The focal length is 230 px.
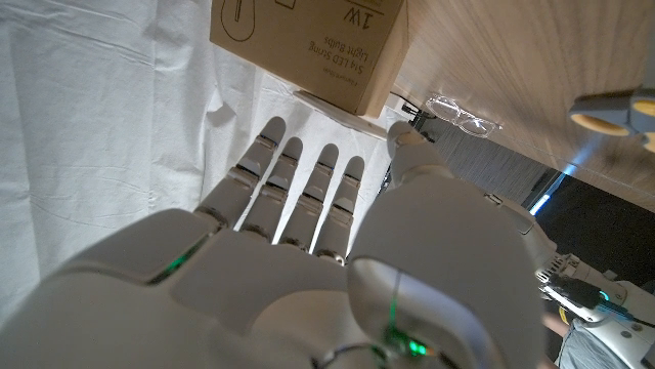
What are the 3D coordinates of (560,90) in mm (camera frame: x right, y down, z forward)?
(197, -76, 189)

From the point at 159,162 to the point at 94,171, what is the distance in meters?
0.115

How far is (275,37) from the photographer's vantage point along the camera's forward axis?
183mm

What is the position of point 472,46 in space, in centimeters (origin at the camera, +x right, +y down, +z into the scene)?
(12.7, -11.3, 19.3)

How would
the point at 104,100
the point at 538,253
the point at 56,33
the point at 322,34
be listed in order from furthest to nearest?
1. the point at 104,100
2. the point at 56,33
3. the point at 538,253
4. the point at 322,34

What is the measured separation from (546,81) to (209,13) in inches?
22.20

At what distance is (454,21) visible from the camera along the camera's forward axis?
169mm

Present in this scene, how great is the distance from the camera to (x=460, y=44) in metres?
0.202

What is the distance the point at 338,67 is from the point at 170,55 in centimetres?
47.2

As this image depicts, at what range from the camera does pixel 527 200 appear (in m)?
1.508

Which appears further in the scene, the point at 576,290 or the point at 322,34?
the point at 576,290

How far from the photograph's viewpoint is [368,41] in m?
0.164

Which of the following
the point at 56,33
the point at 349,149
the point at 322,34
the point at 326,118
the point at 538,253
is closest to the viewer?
the point at 322,34

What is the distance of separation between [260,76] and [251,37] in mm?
440

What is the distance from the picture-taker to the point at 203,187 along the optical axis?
0.632m

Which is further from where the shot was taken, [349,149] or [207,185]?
[349,149]

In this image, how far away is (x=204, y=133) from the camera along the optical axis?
1.846ft

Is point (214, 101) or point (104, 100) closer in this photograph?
point (104, 100)

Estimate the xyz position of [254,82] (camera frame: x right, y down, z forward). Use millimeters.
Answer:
(-174, -251, 575)

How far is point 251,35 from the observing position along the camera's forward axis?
0.622 feet

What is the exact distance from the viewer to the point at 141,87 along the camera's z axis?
1.543ft

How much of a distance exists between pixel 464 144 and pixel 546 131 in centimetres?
172.7

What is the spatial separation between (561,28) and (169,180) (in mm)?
713
